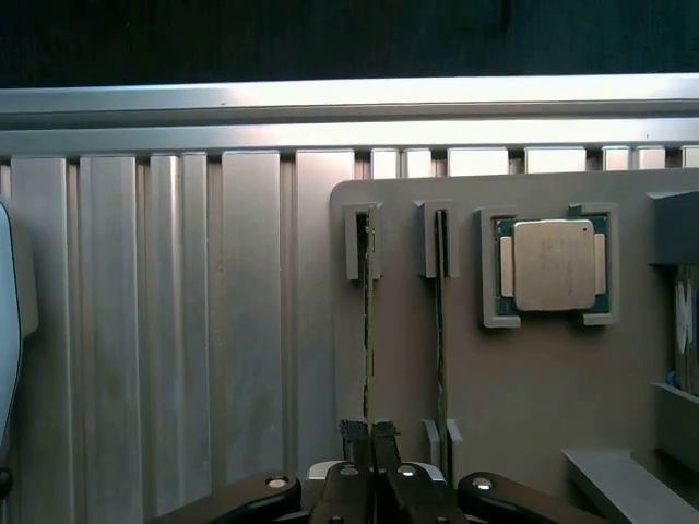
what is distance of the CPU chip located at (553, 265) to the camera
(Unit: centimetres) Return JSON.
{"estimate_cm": 20.1}
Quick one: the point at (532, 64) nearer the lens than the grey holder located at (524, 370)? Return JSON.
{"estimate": false}
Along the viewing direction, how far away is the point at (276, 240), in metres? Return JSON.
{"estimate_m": 0.230}
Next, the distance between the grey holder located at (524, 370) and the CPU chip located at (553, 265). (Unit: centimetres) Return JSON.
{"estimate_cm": 5.6}
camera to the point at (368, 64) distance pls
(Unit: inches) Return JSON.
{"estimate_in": 42.3}
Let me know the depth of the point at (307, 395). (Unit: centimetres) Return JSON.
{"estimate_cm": 22.9}
